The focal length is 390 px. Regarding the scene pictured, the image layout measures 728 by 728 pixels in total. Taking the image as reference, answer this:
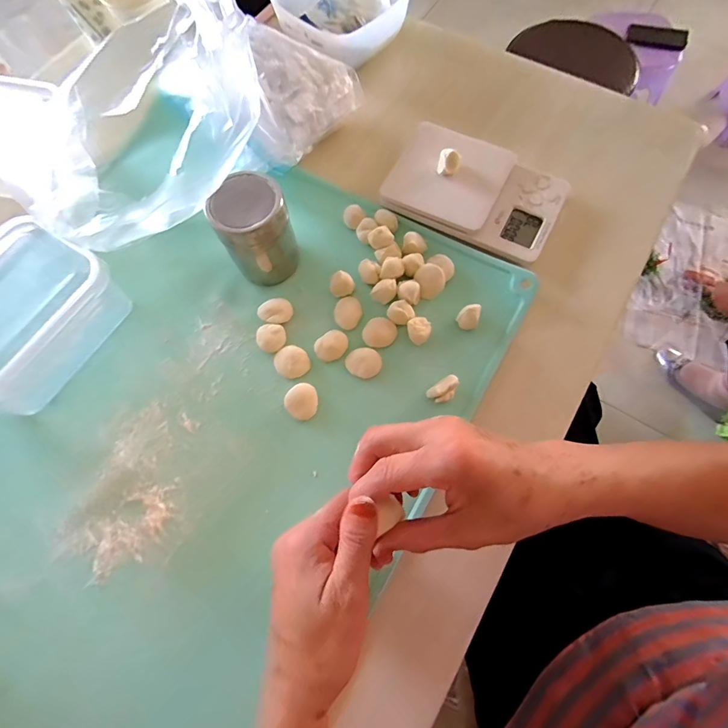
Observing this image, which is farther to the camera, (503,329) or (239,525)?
(503,329)

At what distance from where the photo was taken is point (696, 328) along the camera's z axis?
1315 millimetres

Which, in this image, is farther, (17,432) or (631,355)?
(631,355)

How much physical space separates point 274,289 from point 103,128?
0.291m

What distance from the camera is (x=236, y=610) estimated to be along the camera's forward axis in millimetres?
305

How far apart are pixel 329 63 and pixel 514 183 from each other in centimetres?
24.6

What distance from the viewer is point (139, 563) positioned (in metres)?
0.324

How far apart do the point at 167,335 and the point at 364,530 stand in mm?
287

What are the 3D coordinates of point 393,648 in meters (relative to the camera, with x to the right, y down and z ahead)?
(0.024, 0.229, 0.311)

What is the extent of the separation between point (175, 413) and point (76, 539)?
0.129 metres

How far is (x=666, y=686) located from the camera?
0.349m

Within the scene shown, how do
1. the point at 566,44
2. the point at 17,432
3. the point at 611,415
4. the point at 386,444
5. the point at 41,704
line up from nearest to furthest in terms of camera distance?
1. the point at 386,444
2. the point at 41,704
3. the point at 17,432
4. the point at 566,44
5. the point at 611,415

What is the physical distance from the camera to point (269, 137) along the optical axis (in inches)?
15.35

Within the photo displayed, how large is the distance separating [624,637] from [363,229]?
0.497 m

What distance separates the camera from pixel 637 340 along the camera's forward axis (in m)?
1.262

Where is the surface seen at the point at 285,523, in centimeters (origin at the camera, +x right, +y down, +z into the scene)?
(-6.8, 13.7, 33.3)

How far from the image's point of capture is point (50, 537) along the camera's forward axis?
1.100ft

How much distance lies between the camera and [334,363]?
1.225ft

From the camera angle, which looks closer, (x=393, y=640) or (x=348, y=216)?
(x=393, y=640)

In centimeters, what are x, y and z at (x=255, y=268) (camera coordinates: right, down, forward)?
(-10.8, -9.6, 38.7)

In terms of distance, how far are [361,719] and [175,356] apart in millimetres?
348

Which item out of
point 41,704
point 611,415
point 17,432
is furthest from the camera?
point 611,415

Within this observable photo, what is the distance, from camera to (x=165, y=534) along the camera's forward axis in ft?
1.092
